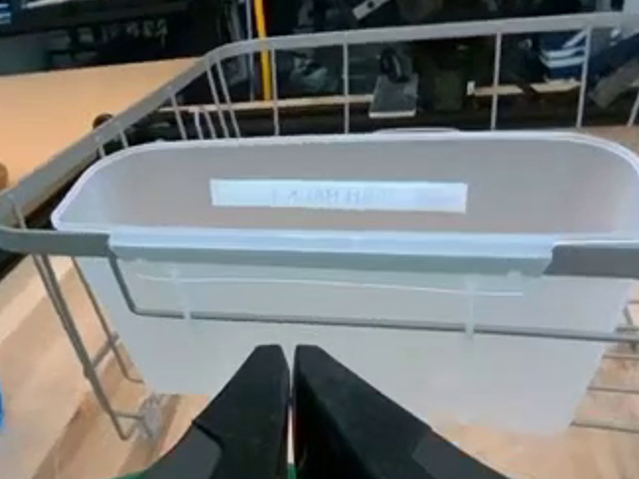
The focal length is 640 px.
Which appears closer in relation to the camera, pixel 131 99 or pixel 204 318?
pixel 204 318

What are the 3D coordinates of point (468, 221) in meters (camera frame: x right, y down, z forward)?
(0.052, -0.006, 0.243)

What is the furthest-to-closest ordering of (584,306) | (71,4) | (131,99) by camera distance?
1. (71,4)
2. (131,99)
3. (584,306)

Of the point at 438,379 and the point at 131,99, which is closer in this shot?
the point at 438,379

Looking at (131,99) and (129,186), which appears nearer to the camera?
(129,186)

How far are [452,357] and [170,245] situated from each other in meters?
0.109

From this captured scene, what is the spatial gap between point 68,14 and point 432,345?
2.253 metres

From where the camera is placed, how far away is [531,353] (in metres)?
0.233

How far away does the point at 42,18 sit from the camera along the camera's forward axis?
7.138 feet

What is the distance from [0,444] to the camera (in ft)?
1.072

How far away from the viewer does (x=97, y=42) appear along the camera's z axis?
2245 millimetres

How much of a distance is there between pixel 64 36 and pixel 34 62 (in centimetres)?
18.2

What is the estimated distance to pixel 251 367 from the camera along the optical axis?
0.309 ft

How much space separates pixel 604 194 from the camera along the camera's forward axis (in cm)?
22.8

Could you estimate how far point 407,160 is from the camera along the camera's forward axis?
0.241 metres

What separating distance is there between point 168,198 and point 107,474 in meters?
0.153

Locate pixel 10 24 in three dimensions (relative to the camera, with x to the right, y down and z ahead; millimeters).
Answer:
(-1139, -801, 2233)

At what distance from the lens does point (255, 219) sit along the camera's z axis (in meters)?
0.258

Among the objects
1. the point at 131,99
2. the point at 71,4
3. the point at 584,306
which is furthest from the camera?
the point at 71,4

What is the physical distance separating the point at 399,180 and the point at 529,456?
0.159m

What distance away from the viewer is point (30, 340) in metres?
0.418

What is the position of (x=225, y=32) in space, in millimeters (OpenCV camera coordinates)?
(-316, -686, 2120)

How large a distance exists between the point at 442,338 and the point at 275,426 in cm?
16.6
